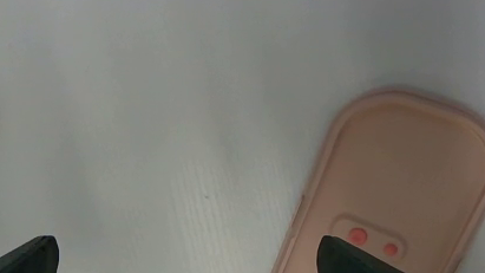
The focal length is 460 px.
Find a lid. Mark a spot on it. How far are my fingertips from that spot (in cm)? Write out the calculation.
Where the fingertips would meet: at (185, 246), depth ≈ 14.9 cm
Lid: at (387, 222), depth ≈ 29.3 cm
Forward = object depth - fingertip depth = 29.3 - 14.9 = 14.4 cm
Right of the fingertips ≈ 12.6 cm
Down from the fingertips ≈ 0.4 cm
Total distance = √(forward² + right² + down²) = √(14.4² + 12.6² + 0.4²) = 19.1 cm
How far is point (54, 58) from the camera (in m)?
0.367
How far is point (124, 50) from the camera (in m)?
0.343
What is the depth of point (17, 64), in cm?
38.2
